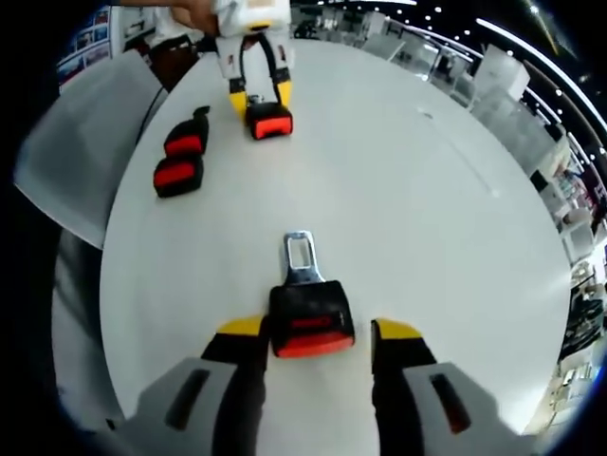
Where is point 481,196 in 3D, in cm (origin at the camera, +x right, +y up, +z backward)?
(29.2, 6.3, -24.6)

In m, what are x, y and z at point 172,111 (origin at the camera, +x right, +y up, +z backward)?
(-0.264, 0.231, -0.261)

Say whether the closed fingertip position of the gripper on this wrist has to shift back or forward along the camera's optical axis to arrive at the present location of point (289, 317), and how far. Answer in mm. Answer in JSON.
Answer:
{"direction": "back", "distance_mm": 20}

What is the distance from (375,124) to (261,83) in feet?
0.88

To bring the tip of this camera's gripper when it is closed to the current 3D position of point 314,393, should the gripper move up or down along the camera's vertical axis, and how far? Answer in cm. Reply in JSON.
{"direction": "down", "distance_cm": 4.8}

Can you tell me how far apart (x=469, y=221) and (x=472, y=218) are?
0.01 meters

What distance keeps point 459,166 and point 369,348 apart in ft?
1.12

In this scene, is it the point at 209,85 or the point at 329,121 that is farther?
the point at 209,85

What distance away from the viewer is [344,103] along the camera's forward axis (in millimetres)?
316

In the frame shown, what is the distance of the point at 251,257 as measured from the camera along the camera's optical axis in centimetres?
15.0

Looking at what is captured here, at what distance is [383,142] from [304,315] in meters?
0.26

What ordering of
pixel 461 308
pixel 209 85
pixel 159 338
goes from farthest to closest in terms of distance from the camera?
pixel 209 85 > pixel 461 308 > pixel 159 338

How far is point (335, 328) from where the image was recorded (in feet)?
0.34

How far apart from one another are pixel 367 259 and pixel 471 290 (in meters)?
0.13

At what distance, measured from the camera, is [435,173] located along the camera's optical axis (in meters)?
0.24

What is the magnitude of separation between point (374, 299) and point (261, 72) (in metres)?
0.56

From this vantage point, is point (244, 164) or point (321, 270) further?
point (244, 164)

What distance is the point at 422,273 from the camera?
0.530 feet

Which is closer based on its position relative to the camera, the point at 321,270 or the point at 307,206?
the point at 321,270

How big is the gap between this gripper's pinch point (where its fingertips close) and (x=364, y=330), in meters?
0.04

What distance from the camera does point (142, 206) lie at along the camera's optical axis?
6.20 inches

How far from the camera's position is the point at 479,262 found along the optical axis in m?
0.18

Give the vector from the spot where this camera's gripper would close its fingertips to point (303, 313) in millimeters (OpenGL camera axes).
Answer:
(-8, 16, 17)

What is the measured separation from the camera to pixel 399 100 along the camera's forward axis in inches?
15.61

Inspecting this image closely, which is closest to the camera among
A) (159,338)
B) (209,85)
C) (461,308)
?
(159,338)

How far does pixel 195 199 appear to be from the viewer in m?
0.17

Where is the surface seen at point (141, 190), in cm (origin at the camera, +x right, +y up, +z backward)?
(-19.5, 4.9, -16.7)
